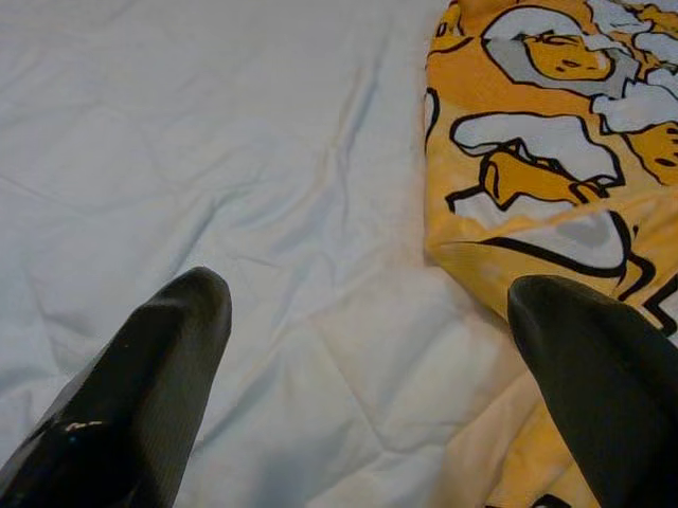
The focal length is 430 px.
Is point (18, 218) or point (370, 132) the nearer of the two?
point (18, 218)

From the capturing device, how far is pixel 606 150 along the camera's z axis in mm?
362

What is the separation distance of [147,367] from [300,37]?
18.47 inches

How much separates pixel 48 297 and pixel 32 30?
12.27 inches

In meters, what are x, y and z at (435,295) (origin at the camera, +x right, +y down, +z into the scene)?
(0.056, 0.025, 0.256)

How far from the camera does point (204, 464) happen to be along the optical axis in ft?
0.681

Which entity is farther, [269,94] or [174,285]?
[269,94]

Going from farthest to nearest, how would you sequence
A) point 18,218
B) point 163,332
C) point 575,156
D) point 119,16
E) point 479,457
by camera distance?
point 119,16, point 575,156, point 18,218, point 479,457, point 163,332

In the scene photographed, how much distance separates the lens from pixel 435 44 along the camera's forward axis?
45.7cm

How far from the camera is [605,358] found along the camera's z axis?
0.230 feet

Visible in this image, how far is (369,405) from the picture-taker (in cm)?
22.2

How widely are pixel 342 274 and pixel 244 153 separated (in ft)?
0.429

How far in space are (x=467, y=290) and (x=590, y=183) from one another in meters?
0.154

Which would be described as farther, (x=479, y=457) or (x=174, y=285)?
(x=479, y=457)

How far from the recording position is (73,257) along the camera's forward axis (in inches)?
9.94

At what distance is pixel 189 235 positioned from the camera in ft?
0.888

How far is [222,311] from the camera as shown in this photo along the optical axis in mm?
98

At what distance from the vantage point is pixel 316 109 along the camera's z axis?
1.227ft

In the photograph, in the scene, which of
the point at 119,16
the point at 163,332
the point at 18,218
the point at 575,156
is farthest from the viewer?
the point at 119,16

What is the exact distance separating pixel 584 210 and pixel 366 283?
0.136 m

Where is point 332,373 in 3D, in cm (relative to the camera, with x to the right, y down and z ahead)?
(-0.5, 6.3, 22.6)

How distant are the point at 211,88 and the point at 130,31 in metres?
0.131

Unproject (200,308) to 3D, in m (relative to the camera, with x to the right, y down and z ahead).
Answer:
(-0.027, 0.011, 0.083)
